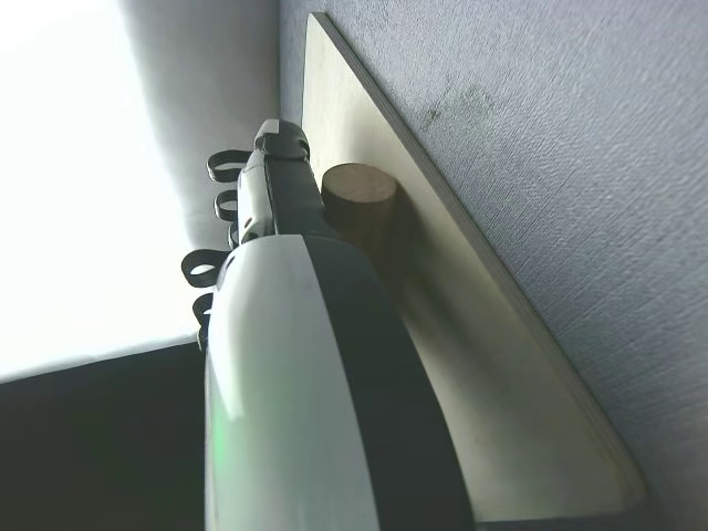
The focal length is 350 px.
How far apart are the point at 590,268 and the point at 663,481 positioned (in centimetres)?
4.7

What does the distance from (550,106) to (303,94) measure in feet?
0.558

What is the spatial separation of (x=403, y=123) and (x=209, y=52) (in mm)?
204

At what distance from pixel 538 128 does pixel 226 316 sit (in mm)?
80

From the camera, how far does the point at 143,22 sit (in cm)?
21.8

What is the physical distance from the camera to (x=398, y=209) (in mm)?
132

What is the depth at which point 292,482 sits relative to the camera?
0.161ft

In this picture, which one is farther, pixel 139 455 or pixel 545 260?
pixel 139 455

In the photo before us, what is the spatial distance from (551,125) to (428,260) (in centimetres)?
5.7

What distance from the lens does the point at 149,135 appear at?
0.908 ft

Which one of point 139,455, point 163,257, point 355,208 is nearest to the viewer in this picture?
point 355,208

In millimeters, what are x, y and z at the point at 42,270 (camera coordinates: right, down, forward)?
(-333, -25, 343)

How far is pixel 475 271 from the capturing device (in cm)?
10.2

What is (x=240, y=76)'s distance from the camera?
263 mm

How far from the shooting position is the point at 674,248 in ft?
0.196

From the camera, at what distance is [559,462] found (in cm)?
8.9

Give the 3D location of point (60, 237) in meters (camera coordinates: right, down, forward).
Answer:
(-0.295, -0.055, 0.323)

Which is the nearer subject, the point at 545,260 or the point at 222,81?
the point at 545,260

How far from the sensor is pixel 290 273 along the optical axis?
0.071 m

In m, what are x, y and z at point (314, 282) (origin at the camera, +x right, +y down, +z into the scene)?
(-0.011, -0.002, 0.070)

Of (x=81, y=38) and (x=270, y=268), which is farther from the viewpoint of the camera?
(x=81, y=38)

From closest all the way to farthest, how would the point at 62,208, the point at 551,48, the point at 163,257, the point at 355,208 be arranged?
the point at 551,48
the point at 355,208
the point at 62,208
the point at 163,257

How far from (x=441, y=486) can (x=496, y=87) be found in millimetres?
91
